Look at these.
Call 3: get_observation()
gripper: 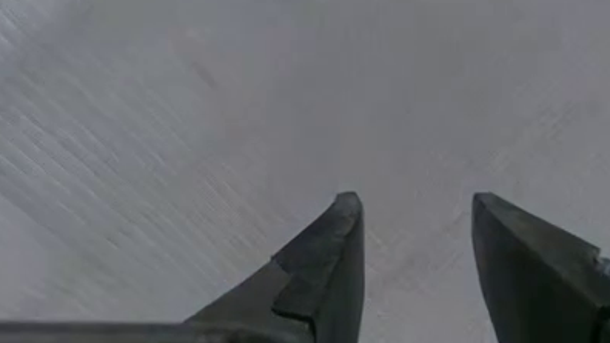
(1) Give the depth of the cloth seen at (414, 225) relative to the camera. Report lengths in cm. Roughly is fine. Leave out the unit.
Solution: 17
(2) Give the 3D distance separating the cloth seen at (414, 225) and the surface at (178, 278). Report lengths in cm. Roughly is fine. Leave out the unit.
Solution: 8
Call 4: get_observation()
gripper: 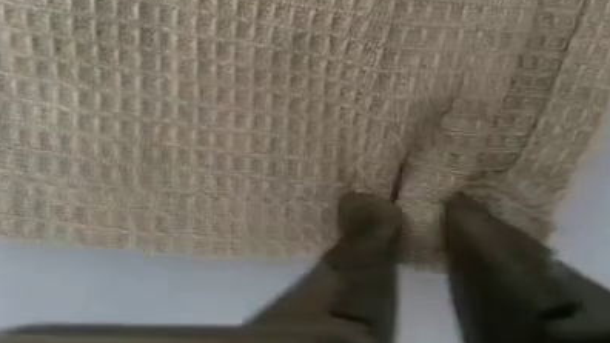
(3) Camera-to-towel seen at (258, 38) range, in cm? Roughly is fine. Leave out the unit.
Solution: 10
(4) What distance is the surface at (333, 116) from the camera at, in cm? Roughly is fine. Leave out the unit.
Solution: 10
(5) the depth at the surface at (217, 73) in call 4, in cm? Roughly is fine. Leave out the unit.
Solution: 10
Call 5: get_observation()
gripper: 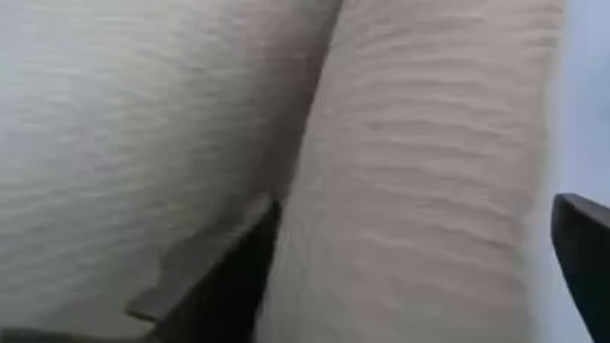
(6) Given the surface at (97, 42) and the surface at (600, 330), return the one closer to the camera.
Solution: surface at (600, 330)
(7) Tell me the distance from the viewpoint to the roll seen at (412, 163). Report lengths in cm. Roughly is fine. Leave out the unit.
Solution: 9
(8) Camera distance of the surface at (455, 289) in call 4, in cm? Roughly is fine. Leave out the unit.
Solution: 9
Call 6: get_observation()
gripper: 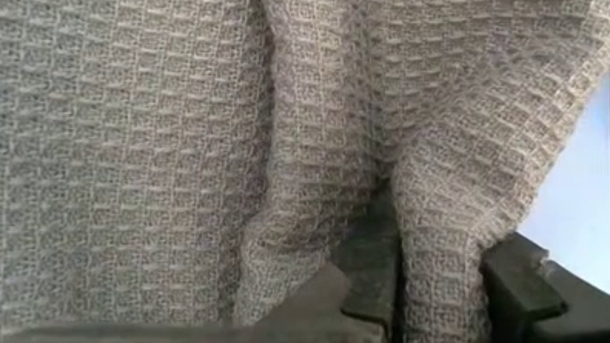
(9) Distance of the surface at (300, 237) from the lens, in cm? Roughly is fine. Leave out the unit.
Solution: 10
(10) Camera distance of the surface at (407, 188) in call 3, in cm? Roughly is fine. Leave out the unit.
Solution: 16
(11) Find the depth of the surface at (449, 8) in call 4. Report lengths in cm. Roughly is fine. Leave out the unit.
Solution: 9
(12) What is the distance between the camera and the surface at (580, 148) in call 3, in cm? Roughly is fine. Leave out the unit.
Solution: 16
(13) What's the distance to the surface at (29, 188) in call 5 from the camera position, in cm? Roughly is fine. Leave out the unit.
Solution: 10
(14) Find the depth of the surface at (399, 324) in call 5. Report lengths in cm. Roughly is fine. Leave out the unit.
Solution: 8
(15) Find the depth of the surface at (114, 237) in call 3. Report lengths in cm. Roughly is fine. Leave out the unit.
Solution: 16
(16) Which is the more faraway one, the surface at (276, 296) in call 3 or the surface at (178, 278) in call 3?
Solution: surface at (178, 278) in call 3
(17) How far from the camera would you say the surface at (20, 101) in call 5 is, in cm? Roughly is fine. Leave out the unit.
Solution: 11
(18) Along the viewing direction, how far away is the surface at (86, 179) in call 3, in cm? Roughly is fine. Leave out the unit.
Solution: 15
